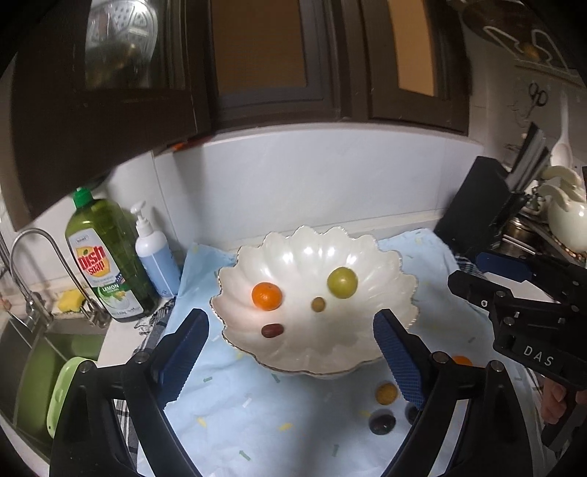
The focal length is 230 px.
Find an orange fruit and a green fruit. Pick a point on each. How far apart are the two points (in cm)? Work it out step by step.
Orange fruit: at (266, 295), depth: about 31.9 cm
Green fruit: at (343, 280), depth: about 32.4 cm
Difference across the image: about 11.5 cm
Depth difference = 32.4 - 31.9 = 0.5 cm
Straight-line distance = sqrt(difference across the image^2 + depth difference^2) = sqrt(11.5^2 + 0.5^2) = 11.5 cm
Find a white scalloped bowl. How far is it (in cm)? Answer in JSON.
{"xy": [329, 343], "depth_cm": 27.8}
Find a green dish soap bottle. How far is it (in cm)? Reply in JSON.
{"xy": [101, 237], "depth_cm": 24.2}
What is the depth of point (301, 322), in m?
0.314
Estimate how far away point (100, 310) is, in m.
0.332
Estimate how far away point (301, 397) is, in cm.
22.4
